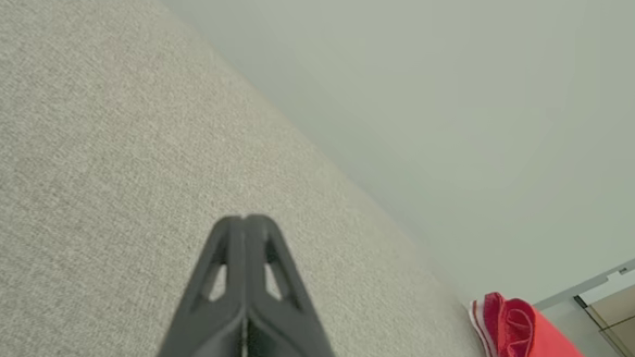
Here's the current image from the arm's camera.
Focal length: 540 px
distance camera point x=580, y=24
0.720 m

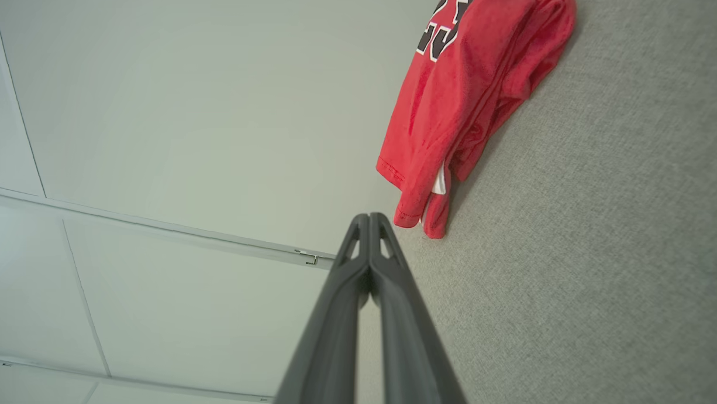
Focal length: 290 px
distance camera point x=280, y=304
0.983 m

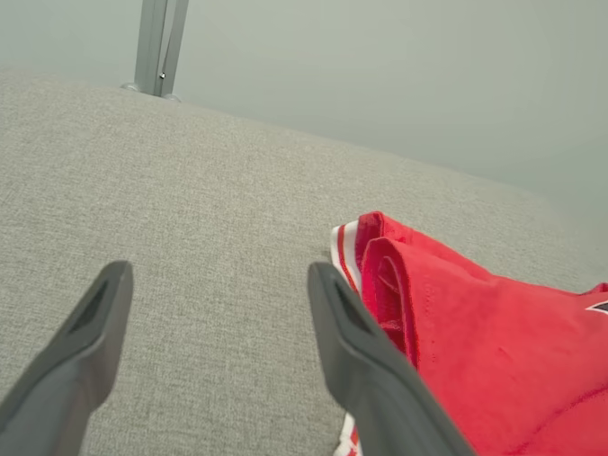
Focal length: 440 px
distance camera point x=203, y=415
0.173 m

